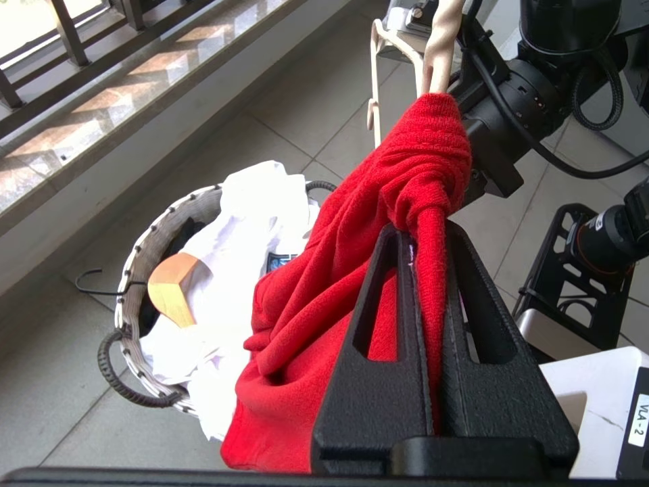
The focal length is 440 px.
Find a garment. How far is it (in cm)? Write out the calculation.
Position in the image: (197, 357)
Opposite edges: (183, 385), (277, 163)
Size in the image = √((277 − 183)² + (385 − 163)²) = 241 px
Real size ≈ 38.4 cm
Distance = focal length × real size / size in the image = 440 × 38.4 / 241 = 70.1 cm
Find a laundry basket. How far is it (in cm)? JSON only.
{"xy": [197, 207], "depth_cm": 74.4}
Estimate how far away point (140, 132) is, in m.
0.918
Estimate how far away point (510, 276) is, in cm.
127.2
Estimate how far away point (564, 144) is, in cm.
157.9
